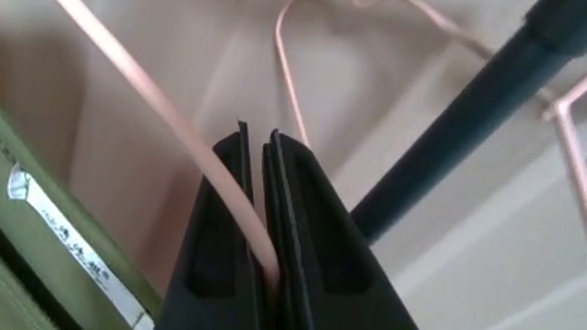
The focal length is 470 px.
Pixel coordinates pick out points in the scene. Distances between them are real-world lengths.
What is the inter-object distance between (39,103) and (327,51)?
0.252 m

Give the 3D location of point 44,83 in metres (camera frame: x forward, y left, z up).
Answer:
(0.370, 0.211, 0.070)

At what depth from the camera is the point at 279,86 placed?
1.279ft

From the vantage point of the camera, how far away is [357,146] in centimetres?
43.9

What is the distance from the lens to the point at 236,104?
0.400 metres

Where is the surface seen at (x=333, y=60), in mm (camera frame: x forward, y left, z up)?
(377, -30, 83)

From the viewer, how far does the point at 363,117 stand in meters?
0.418

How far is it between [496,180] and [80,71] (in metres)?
0.394

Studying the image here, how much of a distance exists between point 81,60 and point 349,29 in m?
0.211

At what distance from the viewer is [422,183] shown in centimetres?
20.4

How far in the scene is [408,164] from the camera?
20.7 cm

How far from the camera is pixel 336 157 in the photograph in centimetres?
44.5

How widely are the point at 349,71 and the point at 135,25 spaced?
17.2 centimetres

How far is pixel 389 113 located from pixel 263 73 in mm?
116

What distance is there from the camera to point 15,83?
0.372 m

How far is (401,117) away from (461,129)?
0.234m

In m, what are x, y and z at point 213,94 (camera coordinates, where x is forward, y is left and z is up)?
(0.393, 0.068, 0.060)

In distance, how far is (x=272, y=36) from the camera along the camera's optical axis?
35.9 cm
